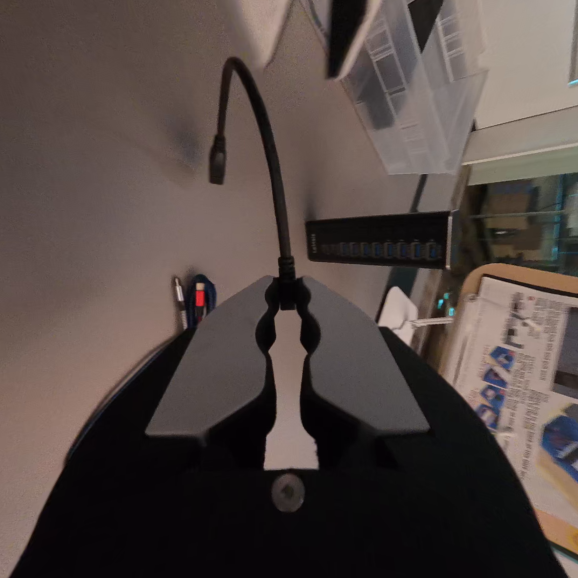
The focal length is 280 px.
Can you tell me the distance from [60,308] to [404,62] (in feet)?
1.296

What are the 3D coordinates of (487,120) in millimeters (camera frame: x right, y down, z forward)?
(2036, -1706, 2887)

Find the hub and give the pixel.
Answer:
(378, 243)

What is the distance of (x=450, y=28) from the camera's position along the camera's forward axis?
0.422 m

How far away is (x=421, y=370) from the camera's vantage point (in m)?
0.078

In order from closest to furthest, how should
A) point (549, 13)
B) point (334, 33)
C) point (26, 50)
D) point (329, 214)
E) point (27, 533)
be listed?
1. point (334, 33)
2. point (26, 50)
3. point (27, 533)
4. point (329, 214)
5. point (549, 13)

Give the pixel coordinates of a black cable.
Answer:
[272,164]

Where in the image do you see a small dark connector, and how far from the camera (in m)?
(217, 162), 0.228 m

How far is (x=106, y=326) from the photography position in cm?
21.5

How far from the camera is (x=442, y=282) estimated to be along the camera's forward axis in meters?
2.986

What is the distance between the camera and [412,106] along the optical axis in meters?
0.347

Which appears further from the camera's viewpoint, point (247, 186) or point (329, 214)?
point (329, 214)

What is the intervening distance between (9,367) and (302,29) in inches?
15.94

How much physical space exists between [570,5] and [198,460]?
3.390 m

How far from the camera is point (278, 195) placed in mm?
131

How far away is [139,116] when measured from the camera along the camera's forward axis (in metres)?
0.215

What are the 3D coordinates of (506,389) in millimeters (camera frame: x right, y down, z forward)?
(304, 140, 384)

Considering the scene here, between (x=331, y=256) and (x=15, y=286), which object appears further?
(x=331, y=256)

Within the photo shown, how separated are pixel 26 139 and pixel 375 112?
372 millimetres

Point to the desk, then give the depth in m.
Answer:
[65, 142], 0.188 m

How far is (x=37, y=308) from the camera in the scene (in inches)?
7.34
